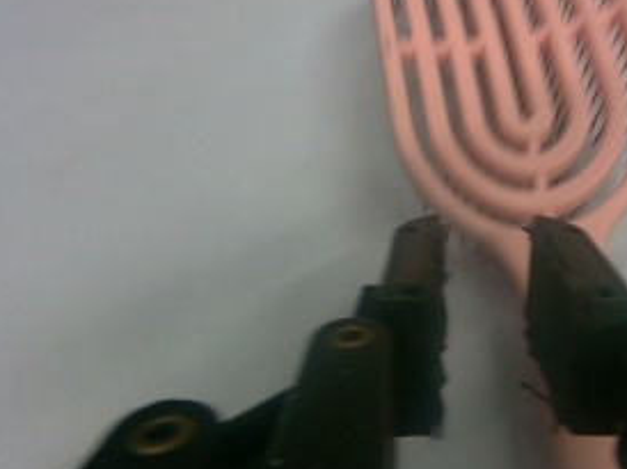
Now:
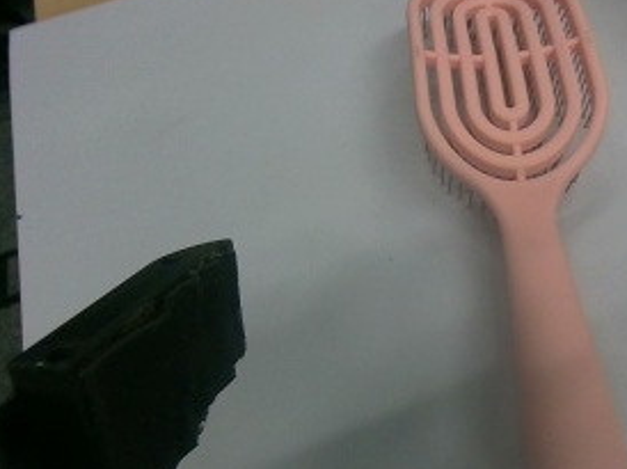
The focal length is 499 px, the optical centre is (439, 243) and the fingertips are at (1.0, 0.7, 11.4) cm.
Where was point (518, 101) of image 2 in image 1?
[537, 108]
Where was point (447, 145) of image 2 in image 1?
[440, 183]
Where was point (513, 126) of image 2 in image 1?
[533, 146]
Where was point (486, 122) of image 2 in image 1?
[493, 143]
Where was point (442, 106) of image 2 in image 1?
[429, 124]
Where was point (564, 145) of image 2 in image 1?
[608, 169]
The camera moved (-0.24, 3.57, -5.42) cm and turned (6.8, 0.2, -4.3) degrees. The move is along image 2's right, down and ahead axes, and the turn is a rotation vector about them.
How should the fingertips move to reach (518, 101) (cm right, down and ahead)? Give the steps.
Match in image 1: (537, 108)
Lens distortion: small
Corrected for the turn = (537, 108) rotated by (-6.8, -0.2, 4.3) degrees = (540, 177)
Shift in y = 177 - 101 = 76 px
Pixels from centre = 177 - 243 = -66 px
Depth = (focal length * move down - pixels from centre * move ahead) / shift = (499 * 3.57 - (-66) * (-5.42)) / 76 = (1781.43 - 357.72) / 76 = 1423.71 / 76 = 18.7 cm
Right of the camera = (x - centre x) * depth / focal length = (518 - 439) * 18.7 / 499 = 3.0 cm
Down from the camera = (y - centre y) * depth / focal length = (101 - 243) * 18.7 / 499 = -5.3 cm
From the fingertips = (right, down, depth) - fingertips = (3.0, -5.3, 18.7) - (1.0, 0.7, 11.4) = (2.0, -6.0, 7.3) cm
Is that point where the fingertips would close? no
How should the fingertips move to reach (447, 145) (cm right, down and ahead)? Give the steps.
Match in image 1: (440, 183)
Lens distortion: small
Corrected for the turn = (440, 183) rotated by (-6.8, -0.2, 4.3) degrees = (441, 243)
Shift in y = 243 - 145 = 98 px
Pixels from centre = 243 - 243 = 0 px
Depth = (focal length * move down - pixels from centre * move ahead) / shift = (499 * 3.57 - 0 * (-5.42)) / 98 = (1781.43 - 0) / 98 = 1781.43 / 98 = 18.2 cm
Right of the camera = (x - centre x) * depth / focal length = (447 - 439) * 18.2 / 499 = 0.3 cm
Down from the camera = (y - centre y) * depth / focal length = (145 - 243) * 18.2 / 499 = -3.6 cm
From the fingertips = (right, down, depth) - fingertips = (0.3, -3.6, 18.2) - (1.0, 0.7, 11.4) = (-0.7, -4.3, 6.8) cm
Is that point where the fingertips would close? no
